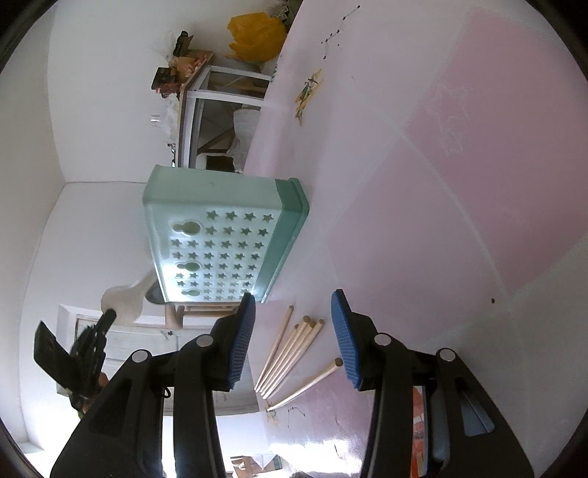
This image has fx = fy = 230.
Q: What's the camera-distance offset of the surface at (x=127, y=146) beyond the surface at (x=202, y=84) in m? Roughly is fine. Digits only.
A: 1.0
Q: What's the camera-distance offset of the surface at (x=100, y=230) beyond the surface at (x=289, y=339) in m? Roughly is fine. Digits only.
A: 1.5
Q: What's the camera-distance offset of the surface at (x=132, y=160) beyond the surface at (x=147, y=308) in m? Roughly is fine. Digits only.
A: 0.4
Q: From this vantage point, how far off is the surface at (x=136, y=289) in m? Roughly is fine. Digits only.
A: 0.3
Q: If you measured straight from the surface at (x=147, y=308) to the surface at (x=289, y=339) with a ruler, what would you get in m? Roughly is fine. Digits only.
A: 1.9
